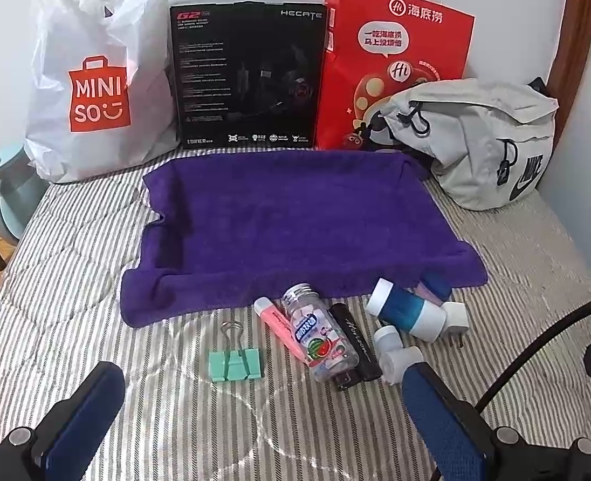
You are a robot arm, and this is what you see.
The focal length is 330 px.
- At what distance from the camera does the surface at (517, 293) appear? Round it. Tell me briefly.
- I'd estimate 14 inches.
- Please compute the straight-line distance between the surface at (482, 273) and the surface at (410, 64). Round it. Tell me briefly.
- My estimate is 12 inches.
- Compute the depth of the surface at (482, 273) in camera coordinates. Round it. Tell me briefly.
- It's roughly 14 inches from the lens.
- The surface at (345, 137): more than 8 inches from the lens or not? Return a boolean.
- true
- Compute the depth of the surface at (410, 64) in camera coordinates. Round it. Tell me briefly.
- It's about 16 inches away.
